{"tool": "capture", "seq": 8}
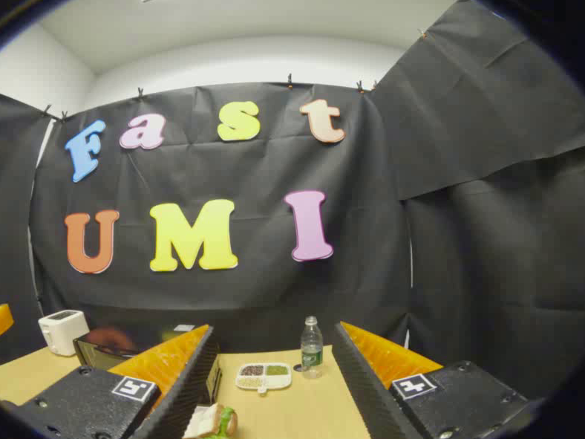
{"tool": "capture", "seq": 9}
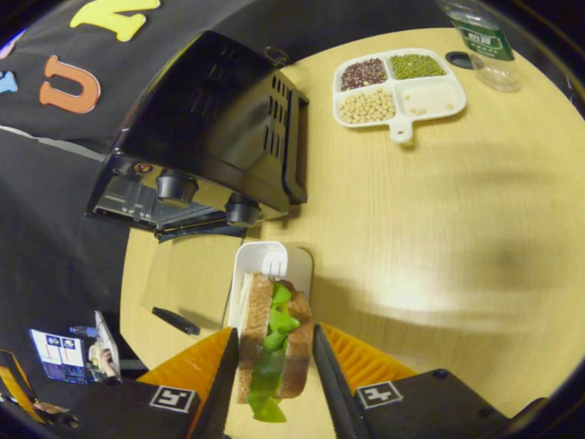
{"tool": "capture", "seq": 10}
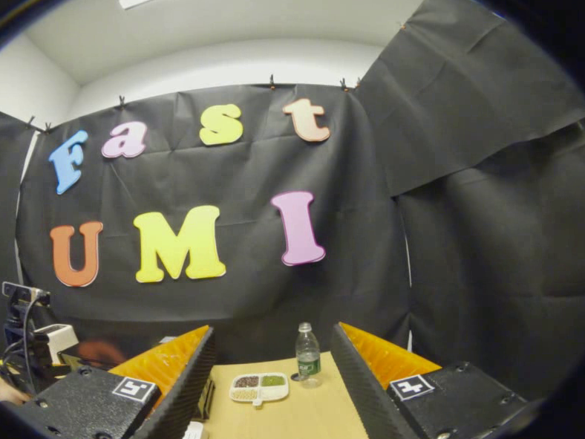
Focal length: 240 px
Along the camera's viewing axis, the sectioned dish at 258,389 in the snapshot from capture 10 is 47 cm out.
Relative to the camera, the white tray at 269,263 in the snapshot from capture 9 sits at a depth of 25 cm.
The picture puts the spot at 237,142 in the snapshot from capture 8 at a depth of 99 cm.
